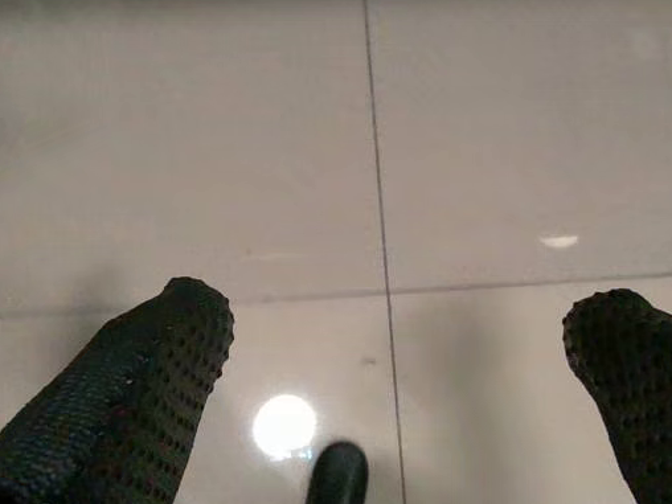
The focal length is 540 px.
Operator: Estimate the camera's range to the spot at (322, 430). I need it in centimetres. Digits only.
Robot: 59.9
Operator: What's the depth to the spot at (345, 323) (centimetres)? Digits only.
Robot: 63.1
Operator: Which one is more in the foreground, the spot at (115, 418) or the spot at (191, 327)?
Robot: spot at (115, 418)
Operator: Please verify whether the lens is less than 3 cm from the spot at (660, 335). Yes or no?
Robot: No.
Operator: At what distance from the camera does the spot at (418, 232) appear (centimetres)? Digits only.
Robot: 65.7
Operator: What's the depth of the spot at (405, 224) in this frame (centimetres)? Digits only.
Robot: 66.1
Operator: distance from the spot at (418, 232) to the spot at (405, 224) (centimetres)? Digits only.
Robot: 1.9
